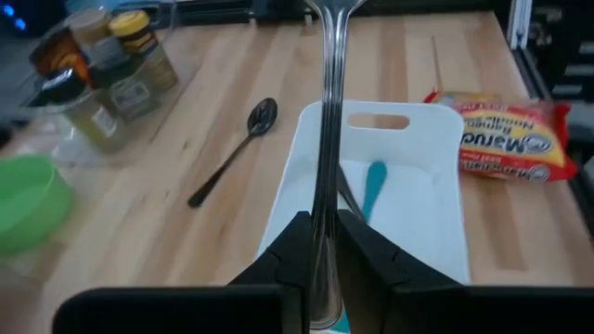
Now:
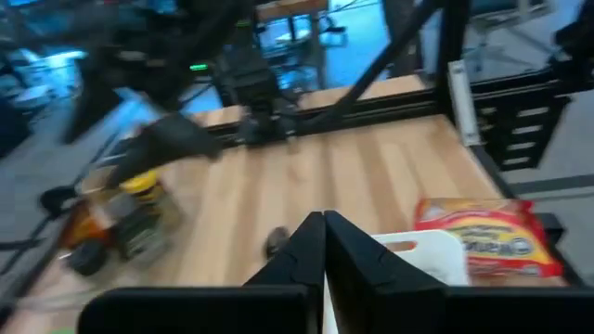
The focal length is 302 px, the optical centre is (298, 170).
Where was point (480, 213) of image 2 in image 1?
[498, 107]
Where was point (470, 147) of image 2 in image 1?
[516, 51]
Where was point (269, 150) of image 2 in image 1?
[281, 29]
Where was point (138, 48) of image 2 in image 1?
moved
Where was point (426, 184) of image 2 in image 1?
[444, 77]
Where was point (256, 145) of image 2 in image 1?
[269, 22]
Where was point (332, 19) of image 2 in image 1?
out of view
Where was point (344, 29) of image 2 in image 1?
out of view
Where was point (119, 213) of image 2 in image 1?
[107, 60]
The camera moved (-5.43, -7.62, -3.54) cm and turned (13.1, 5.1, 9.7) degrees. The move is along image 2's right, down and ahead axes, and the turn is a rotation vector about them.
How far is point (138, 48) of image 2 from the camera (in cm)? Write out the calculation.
Same point in image 1: it moved, so can't triangulate
Depth by eye ≈ 23.2 cm
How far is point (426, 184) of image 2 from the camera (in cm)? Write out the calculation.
Same point in image 1: (444, 77)
Lens distortion: small
Corrected for the turn = (444, 77) rotated by (-13.1, -5.1, -9.7) degrees = (396, 132)
Disparity in y = 132 - 184 = -52 px
Pixels from centre = 132 - 170 = -38 px
Depth = (focal length · move down - pixels from centre · move ahead) / disparity = (302 · (-7.62) - (-38) · (-3.54)) / (-52) = (-2301.24 - 134.52) / (-52) = -2435.76 / (-52) = 46.8 cm
